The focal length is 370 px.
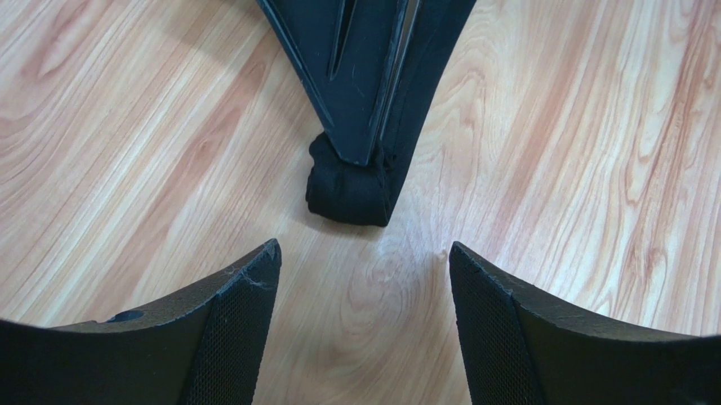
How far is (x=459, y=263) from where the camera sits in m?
0.14

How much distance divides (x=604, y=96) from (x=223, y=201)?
19.5cm

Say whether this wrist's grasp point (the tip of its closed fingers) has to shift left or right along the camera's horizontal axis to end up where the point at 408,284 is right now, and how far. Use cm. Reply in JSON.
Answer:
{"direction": "right", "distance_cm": 1.9}

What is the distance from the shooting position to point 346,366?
0.15 m

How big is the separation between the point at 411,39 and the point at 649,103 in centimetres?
13.8

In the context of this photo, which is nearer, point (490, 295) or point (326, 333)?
point (490, 295)

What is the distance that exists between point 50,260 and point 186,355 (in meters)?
0.13

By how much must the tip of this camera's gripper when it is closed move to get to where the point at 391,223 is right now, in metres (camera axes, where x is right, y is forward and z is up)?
(0.012, 0.015, 0.011)

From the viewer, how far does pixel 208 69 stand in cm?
18.1

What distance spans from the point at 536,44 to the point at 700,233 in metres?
0.12

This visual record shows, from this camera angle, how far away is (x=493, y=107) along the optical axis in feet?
0.60

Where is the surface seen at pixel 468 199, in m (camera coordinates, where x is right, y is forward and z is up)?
(0.048, 0.169, 0.003)

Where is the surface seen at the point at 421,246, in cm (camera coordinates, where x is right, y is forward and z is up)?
(2.5, 16.2, -1.8)

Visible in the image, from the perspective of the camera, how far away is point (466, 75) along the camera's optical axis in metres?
0.19

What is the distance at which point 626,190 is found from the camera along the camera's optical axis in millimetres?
173

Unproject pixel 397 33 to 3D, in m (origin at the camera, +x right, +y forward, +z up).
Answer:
(0.012, 0.130, 0.062)

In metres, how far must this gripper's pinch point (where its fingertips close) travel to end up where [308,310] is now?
0.03

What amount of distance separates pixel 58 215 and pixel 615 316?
9.76 inches

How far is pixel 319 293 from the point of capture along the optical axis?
155 mm

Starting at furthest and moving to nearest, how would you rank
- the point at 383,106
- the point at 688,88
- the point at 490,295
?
1. the point at 688,88
2. the point at 383,106
3. the point at 490,295

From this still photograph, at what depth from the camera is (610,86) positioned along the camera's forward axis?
0.616ft

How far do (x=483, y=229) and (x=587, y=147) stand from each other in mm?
69

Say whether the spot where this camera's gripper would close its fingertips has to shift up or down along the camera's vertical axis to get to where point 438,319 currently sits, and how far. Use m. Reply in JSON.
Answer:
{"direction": "down", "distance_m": 0.029}

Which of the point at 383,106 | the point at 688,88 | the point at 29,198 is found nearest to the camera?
the point at 383,106

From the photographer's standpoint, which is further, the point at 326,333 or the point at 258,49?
the point at 258,49

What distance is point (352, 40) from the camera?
13.8 centimetres
